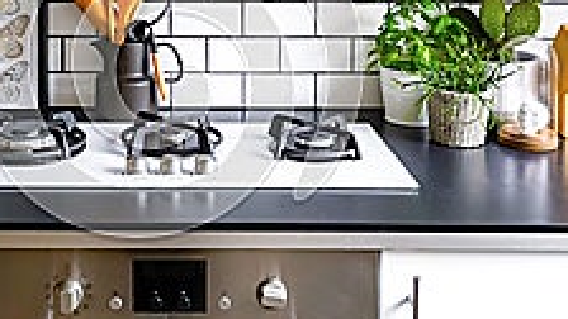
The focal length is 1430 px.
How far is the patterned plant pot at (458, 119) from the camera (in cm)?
248.0
